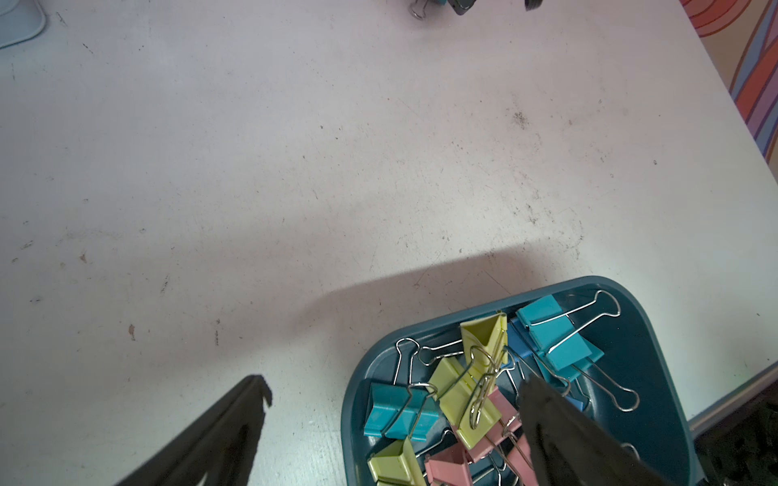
By how much should the gripper move forward to bring its tips level with the pink clip located at column 447, row 466?
(A) 6.9cm (B) 4.7cm
B
Quick one: lateral offset from the jaws to the yellow clip located at column 458, row 397?
(A) right 5.2cm (B) left 5.2cm
A
Work out how far the tray located at column 655, row 427 is from the camera's viewpoint.
(A) 39.1cm (B) 71.4cm (C) 130.4cm (D) 21.4cm
D
